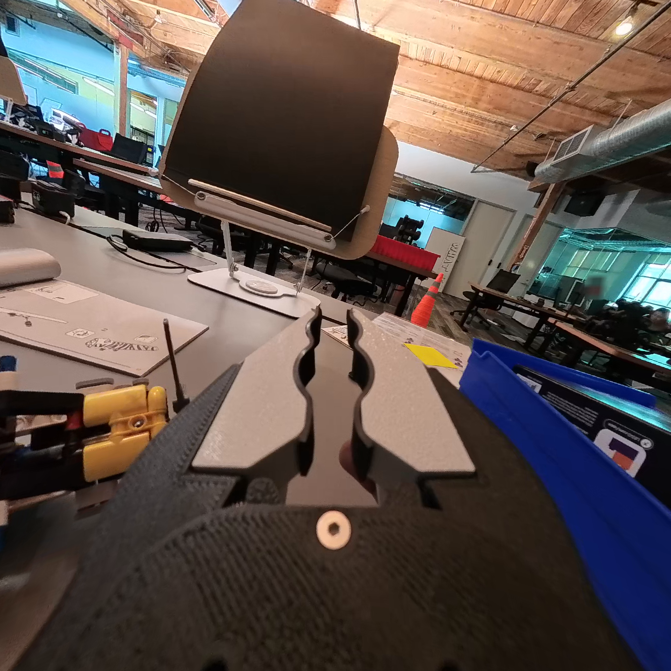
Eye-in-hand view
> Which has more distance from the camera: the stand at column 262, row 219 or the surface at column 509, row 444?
Measured from the camera, the farther of the surface at column 509, row 444 and the stand at column 262, row 219 is the stand at column 262, row 219.
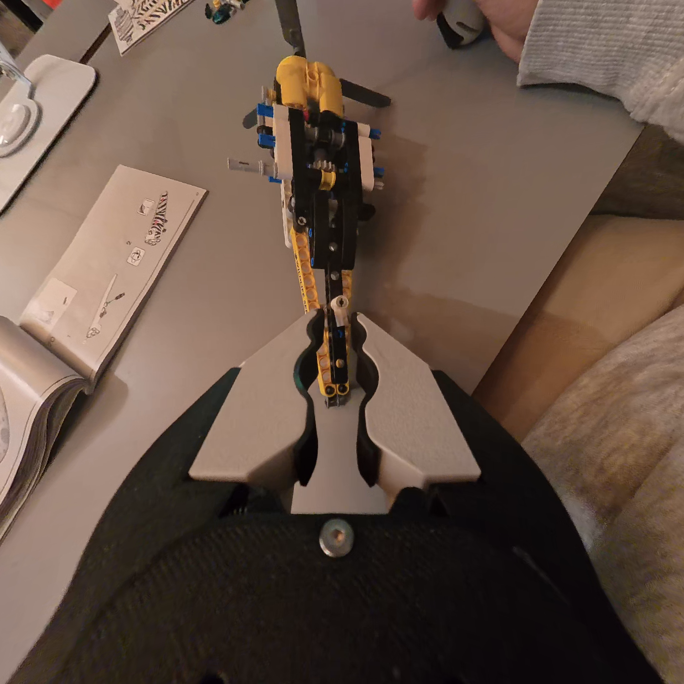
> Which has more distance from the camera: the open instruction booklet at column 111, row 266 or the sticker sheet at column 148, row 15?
Measured from the camera, the farther of the sticker sheet at column 148, row 15 and the open instruction booklet at column 111, row 266 is the sticker sheet.
